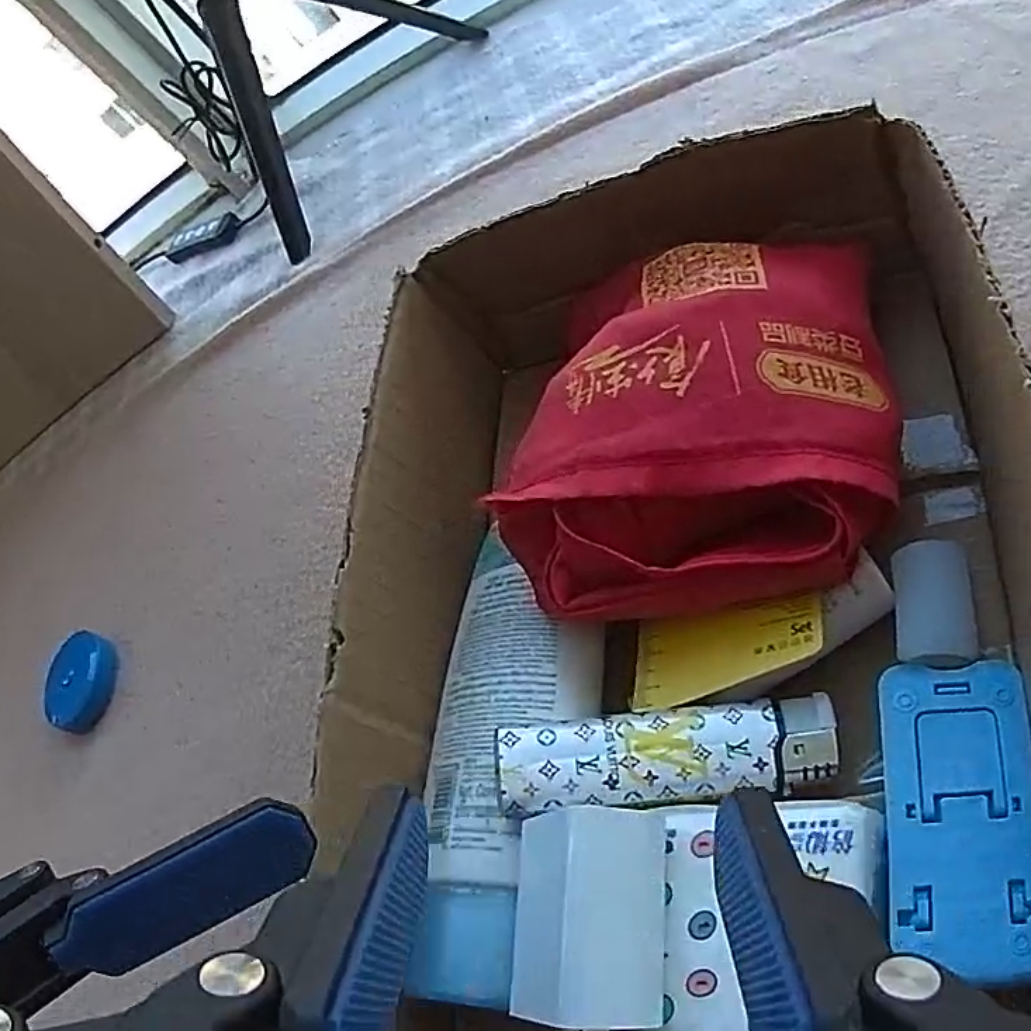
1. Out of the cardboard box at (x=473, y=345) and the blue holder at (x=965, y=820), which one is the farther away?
the cardboard box
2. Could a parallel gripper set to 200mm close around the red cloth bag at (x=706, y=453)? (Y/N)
Y
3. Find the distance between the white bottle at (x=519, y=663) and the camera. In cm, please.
22.6cm
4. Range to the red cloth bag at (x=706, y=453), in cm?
20.0cm
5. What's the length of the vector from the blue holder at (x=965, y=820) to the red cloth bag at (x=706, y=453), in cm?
10.3cm
